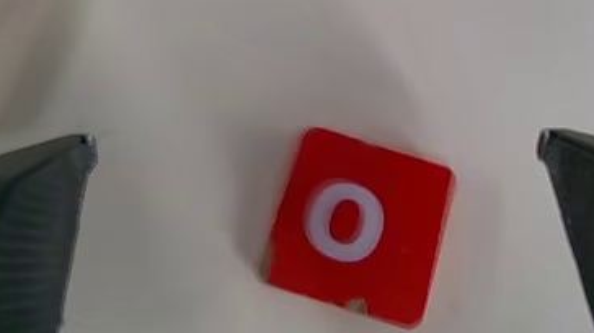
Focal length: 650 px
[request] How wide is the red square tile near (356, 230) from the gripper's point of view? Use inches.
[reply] The red square tile near (356, 230) is approximately 1.2 inches in width.
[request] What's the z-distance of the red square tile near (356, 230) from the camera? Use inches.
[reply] The red square tile near (356, 230) sits 4.6 inches from the camera.
